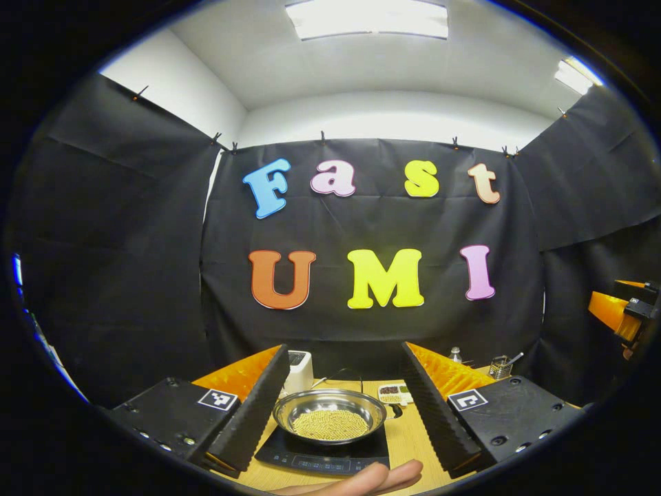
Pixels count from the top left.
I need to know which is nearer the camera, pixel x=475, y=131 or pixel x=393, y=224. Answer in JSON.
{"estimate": "pixel x=393, y=224"}
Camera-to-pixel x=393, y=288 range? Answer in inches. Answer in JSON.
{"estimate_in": 36.1}
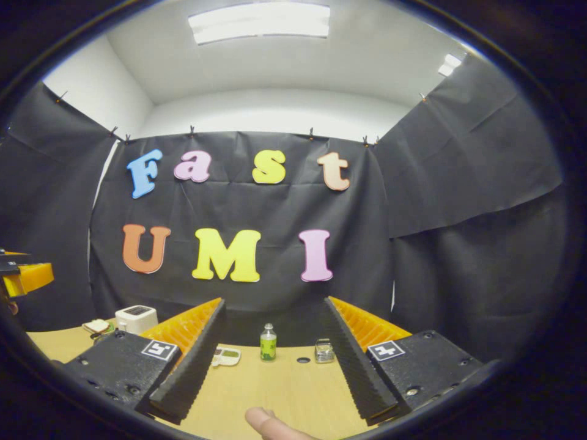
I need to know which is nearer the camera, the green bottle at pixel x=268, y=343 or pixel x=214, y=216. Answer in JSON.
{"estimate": "green bottle at pixel x=268, y=343"}
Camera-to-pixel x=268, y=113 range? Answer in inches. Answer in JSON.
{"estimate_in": 68.9}
